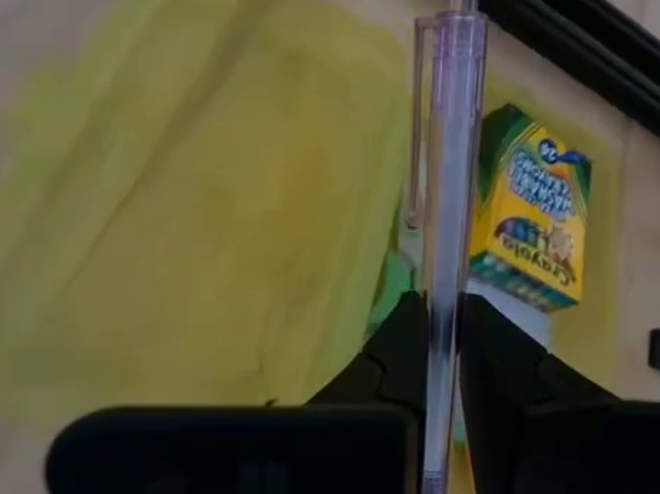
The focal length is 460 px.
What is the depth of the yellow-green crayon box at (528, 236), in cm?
27.4
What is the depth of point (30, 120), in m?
0.20
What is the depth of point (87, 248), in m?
0.19
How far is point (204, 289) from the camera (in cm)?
20.6
